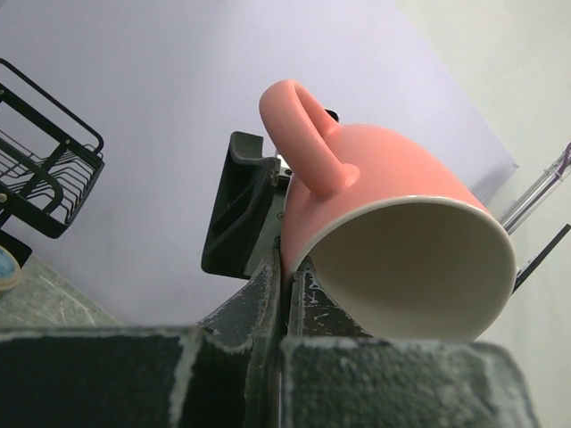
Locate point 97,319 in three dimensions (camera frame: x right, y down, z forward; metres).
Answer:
(-0.343, 0.194, 0.722)

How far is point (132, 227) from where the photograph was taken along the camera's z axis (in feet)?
2.616

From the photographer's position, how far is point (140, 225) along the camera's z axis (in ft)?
2.617

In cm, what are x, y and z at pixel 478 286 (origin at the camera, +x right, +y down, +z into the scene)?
(7.4, 2.8, 14.3)

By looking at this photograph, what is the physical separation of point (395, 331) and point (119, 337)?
0.142 meters

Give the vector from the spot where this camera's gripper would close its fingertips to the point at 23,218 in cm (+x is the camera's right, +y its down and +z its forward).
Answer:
(-23.3, -1.4, 20.2)

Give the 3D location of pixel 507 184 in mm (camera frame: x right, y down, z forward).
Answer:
(541, -73, 903)

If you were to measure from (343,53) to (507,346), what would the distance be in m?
0.908

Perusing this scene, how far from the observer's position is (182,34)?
75.9 cm

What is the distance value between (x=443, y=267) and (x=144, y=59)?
762 millimetres

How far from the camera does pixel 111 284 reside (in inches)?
31.83

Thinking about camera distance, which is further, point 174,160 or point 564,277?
point 564,277

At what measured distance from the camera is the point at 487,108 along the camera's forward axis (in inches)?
35.20

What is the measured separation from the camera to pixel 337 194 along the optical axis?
0.118m

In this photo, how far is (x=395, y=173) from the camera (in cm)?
12.0

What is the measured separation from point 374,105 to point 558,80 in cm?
49.8

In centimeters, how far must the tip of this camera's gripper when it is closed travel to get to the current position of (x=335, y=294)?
2.9

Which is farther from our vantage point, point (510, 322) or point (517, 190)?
point (510, 322)

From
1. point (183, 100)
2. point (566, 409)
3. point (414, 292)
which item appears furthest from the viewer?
point (566, 409)

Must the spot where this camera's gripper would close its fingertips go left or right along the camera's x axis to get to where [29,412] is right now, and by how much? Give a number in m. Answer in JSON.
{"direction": "left", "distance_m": 0.023}

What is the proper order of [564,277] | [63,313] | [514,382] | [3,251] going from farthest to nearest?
[564,277], [63,313], [3,251], [514,382]

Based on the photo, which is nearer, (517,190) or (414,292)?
(414,292)

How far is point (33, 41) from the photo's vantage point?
745mm

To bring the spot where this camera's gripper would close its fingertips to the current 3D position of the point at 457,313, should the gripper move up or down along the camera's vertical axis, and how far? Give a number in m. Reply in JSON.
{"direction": "down", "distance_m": 0.021}

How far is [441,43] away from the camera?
86.8 cm

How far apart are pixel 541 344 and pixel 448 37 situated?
887mm

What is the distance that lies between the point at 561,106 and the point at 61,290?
1.188m
